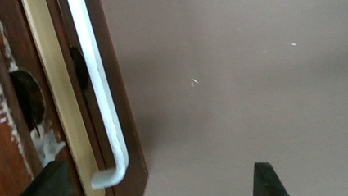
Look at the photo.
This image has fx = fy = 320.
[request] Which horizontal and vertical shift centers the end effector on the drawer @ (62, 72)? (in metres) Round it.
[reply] That's 0.08 m to the left and 0.05 m up.
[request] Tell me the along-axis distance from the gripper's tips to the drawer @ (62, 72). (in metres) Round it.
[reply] Still 0.07 m.
